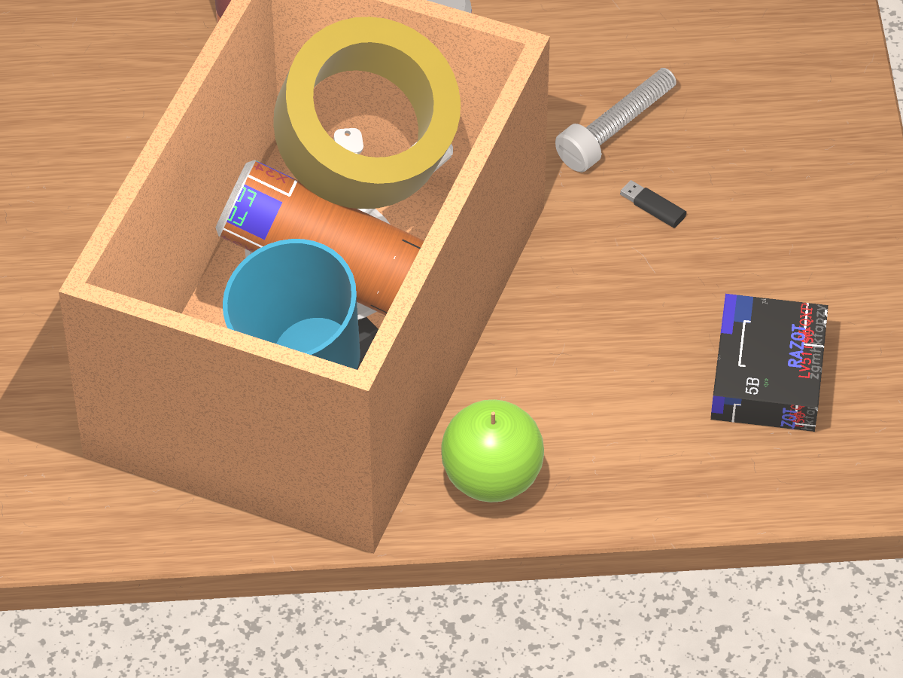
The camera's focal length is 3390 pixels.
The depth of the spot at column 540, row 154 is 2.22 m.
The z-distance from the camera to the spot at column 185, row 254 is 2.19 m.
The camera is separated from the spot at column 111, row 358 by 2.06 m.
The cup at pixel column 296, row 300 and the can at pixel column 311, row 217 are 0.05 m apart.
